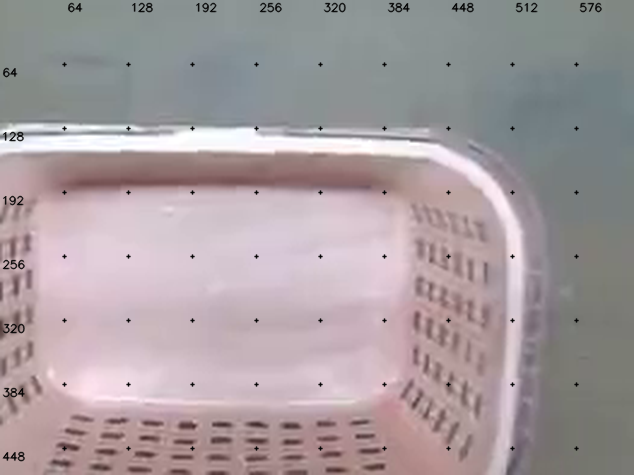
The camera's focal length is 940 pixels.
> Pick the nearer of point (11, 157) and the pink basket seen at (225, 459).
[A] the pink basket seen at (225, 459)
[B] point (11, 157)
B
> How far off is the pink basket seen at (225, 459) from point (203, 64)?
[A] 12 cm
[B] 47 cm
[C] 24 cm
C
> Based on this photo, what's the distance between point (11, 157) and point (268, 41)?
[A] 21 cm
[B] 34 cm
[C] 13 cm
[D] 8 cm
A
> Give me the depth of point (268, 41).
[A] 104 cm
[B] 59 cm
B
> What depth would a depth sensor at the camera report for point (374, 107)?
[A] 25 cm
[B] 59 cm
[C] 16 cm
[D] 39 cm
B
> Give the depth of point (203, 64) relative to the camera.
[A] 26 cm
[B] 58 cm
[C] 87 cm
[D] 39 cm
B
